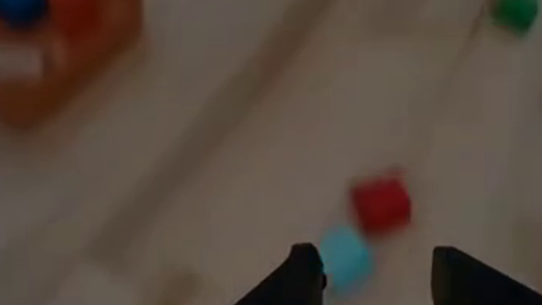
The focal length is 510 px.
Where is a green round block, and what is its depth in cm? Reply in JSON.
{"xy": [516, 7], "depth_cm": 45.6}
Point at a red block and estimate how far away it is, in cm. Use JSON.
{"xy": [380, 197], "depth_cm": 33.2}
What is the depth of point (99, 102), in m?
0.347
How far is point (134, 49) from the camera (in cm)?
37.4
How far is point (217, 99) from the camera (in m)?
0.367
